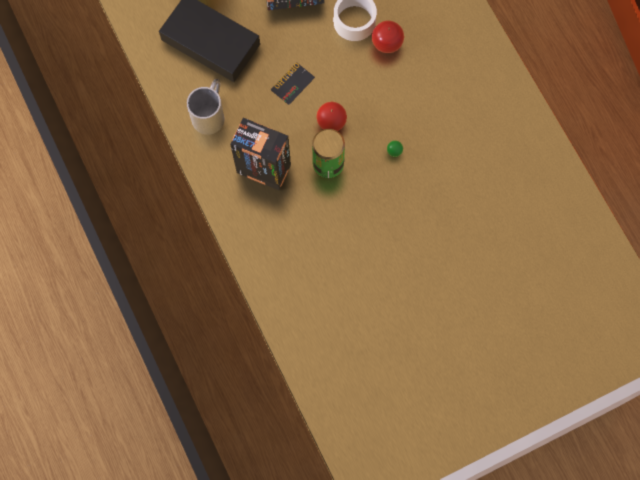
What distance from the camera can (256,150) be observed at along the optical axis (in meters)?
2.252

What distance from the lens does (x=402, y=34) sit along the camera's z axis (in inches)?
96.63

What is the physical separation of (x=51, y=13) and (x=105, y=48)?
19.4 cm

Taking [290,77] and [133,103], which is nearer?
[290,77]

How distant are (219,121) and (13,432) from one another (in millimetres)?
1100

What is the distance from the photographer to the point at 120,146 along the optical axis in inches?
125.59

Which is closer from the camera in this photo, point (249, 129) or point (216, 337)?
point (249, 129)

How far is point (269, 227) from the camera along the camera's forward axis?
2.390 m

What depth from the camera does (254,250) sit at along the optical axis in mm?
2376

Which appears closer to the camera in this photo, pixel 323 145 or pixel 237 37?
pixel 323 145

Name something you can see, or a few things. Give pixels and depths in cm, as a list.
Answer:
- can [328,153]: 230.4 cm

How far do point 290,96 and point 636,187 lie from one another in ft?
3.813

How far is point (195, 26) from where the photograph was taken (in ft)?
8.087

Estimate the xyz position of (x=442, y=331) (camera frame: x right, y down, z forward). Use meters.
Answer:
(0.247, 0.185, 2.328)

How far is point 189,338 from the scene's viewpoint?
3041mm

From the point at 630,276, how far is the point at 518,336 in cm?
26.6

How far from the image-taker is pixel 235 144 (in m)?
2.256

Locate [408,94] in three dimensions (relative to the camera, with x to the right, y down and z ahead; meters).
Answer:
(0.190, -0.312, 2.470)
